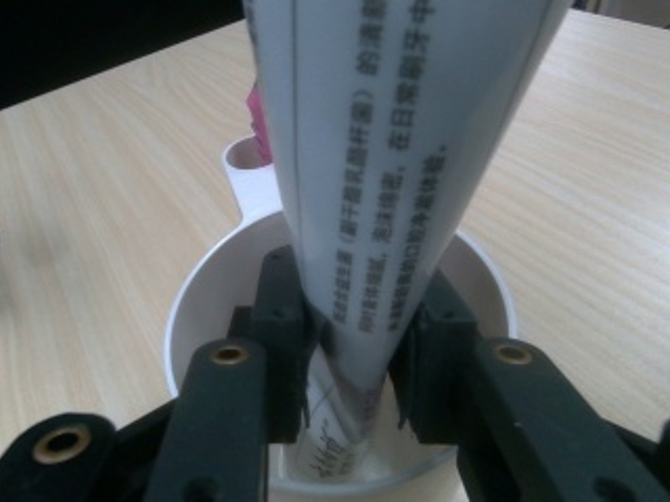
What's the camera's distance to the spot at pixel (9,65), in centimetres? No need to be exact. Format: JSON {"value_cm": 46}
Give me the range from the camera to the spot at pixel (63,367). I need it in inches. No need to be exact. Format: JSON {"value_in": 8}
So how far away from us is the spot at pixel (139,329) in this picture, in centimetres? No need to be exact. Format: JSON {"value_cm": 22}
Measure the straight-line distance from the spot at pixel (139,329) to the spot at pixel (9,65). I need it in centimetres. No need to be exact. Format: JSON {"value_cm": 42}
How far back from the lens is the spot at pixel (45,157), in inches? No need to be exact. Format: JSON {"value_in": 14}
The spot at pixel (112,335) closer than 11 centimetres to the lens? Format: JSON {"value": false}
